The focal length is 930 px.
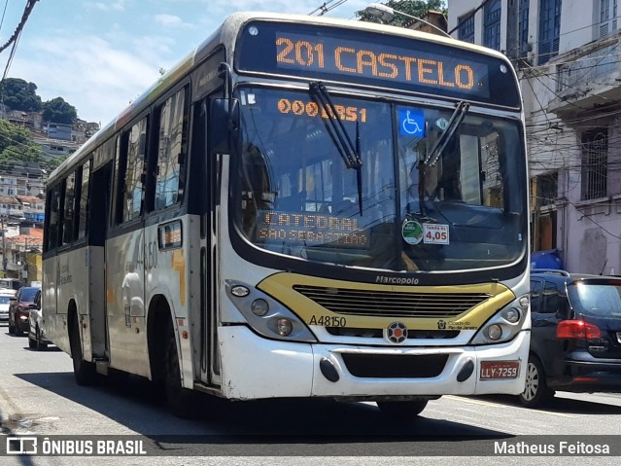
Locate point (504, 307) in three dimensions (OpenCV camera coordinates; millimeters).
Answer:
(1641, 632, 7891)

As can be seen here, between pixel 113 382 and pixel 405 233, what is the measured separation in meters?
7.57

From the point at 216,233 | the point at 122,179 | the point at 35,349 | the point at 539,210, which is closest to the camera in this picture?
the point at 216,233

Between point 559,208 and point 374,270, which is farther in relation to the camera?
point 559,208

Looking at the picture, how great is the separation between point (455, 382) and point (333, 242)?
1522 mm

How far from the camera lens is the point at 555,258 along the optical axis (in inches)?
1024

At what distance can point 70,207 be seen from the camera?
14100mm

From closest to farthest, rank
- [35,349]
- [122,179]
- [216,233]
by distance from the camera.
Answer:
1. [216,233]
2. [122,179]
3. [35,349]

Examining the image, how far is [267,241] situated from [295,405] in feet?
12.5

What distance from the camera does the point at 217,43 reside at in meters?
7.75

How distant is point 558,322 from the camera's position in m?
11.3

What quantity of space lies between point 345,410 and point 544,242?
1876 cm

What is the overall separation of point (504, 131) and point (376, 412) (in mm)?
3514

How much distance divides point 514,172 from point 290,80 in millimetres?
2174

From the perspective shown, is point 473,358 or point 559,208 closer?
point 473,358

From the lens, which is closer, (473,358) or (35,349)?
(473,358)

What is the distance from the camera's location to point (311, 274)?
7.20 meters

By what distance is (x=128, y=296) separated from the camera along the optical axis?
1008cm

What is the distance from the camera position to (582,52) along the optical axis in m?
24.2

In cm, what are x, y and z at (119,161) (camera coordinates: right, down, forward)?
(-225, -84, 1097)

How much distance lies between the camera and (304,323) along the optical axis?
7.15 m

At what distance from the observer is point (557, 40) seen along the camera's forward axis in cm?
2643

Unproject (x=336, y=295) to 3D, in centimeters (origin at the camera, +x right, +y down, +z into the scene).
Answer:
(20, 48, 726)
